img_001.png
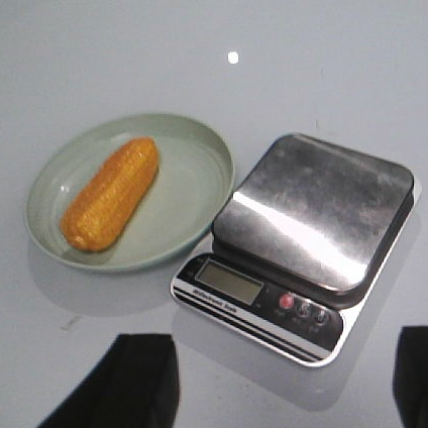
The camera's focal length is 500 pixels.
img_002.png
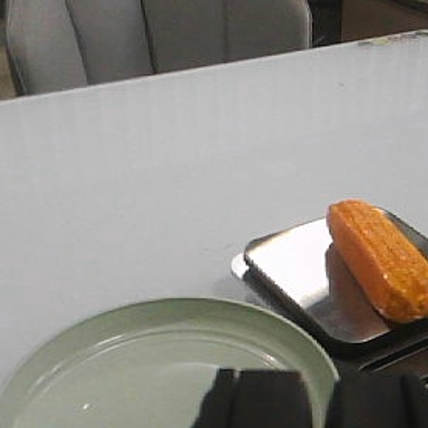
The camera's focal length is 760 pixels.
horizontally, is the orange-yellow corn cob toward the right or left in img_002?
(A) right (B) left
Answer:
(A) right
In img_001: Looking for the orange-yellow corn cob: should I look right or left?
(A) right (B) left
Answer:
(B) left
